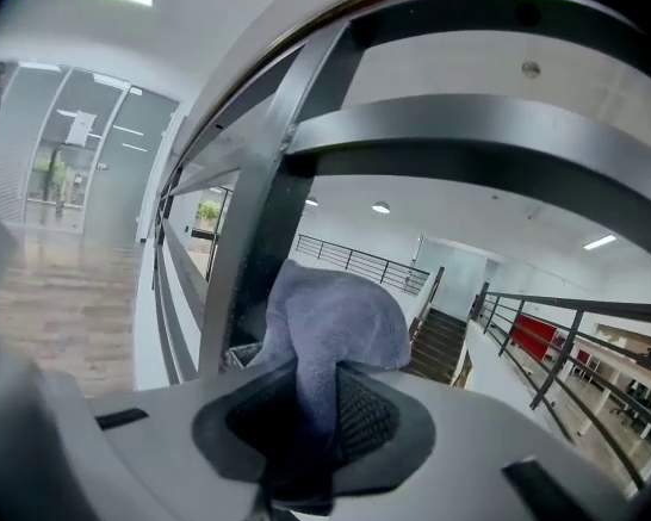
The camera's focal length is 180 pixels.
Between point [401, 280] and point [352, 239], the more distant from the lens is point [352, 239].
Between point [467, 218] and point [363, 268], the more distant from the lens is point [363, 268].
Between point [191, 166] and point [456, 268], the more distant from the lens is point [456, 268].
Judging by eye, point [411, 186] is 5.59 metres from the camera.
Point [363, 268] and point [456, 268] are 3.80 metres apart.
